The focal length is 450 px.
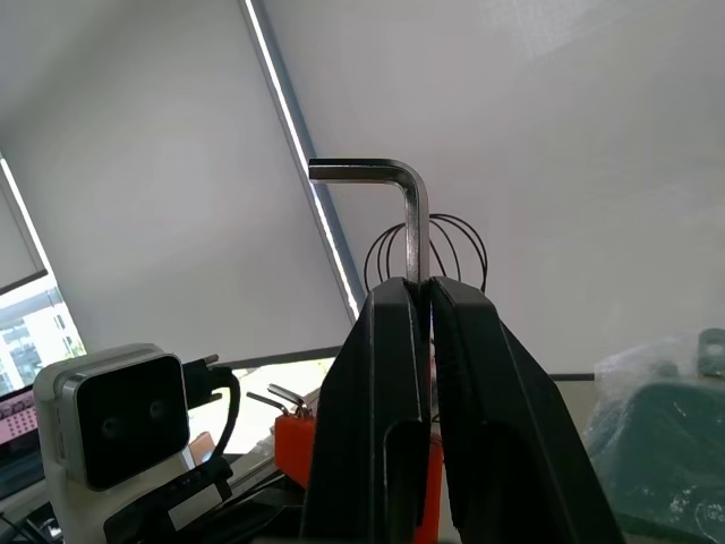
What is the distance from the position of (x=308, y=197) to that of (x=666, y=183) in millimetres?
556

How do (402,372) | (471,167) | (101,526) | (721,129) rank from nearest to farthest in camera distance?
(402,372) → (101,526) → (721,129) → (471,167)

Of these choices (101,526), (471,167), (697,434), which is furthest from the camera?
(471,167)

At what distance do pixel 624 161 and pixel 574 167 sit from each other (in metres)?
0.06

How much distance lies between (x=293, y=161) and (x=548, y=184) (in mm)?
452

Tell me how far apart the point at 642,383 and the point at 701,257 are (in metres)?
0.22

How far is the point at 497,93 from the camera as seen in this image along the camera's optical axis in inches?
24.18

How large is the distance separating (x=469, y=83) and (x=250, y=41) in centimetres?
42.0

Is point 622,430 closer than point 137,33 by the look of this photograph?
Yes

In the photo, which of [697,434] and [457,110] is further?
[457,110]

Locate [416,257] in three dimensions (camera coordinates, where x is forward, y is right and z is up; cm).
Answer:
(9.8, 1.3, 0.3)

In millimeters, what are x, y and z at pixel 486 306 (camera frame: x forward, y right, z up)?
(79, 23, -6)

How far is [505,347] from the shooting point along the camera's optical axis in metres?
0.07

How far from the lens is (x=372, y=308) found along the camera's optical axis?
0.266ft

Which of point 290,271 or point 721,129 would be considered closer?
point 721,129

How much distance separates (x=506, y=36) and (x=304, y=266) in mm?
527

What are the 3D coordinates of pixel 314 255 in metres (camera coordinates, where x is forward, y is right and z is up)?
(0.875, -0.082, 0.030)

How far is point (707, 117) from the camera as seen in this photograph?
49.1cm

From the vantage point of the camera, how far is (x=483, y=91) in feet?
2.05

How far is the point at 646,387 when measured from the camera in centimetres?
39.9

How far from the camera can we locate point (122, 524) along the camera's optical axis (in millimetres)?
148

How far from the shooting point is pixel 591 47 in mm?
536

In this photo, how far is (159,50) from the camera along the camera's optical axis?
89.3cm
